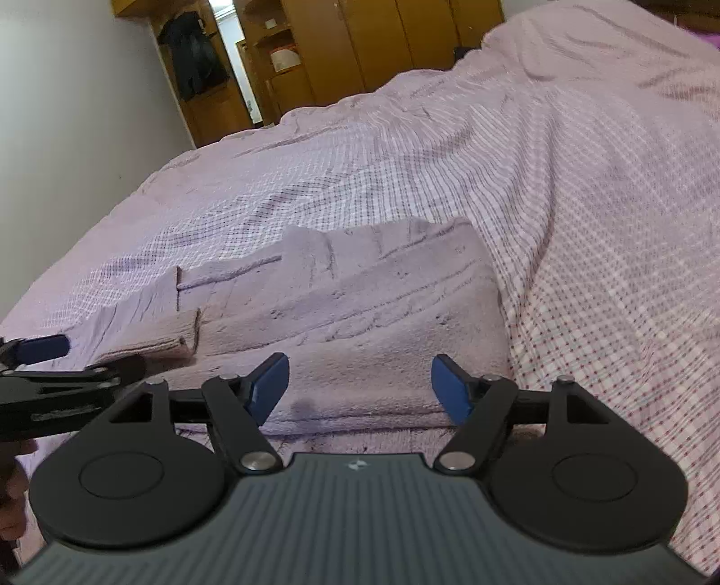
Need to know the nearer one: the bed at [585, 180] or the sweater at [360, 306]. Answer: sweater
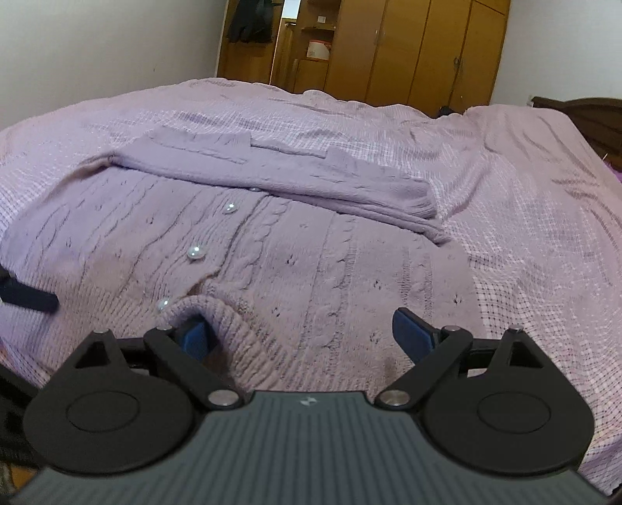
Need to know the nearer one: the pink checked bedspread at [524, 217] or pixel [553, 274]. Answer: pixel [553, 274]
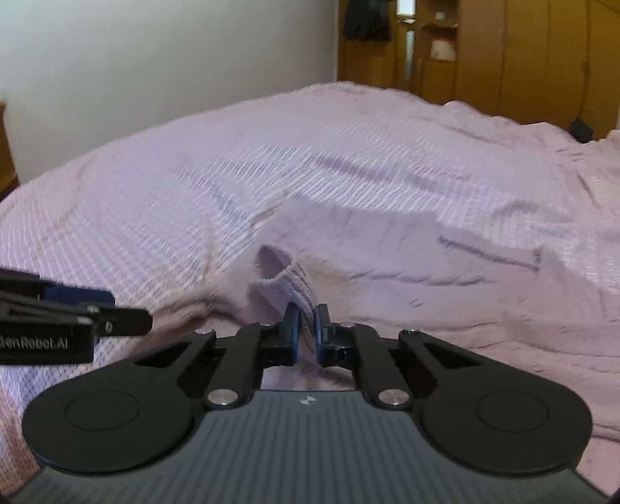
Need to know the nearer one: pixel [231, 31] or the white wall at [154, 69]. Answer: white wall at [154, 69]
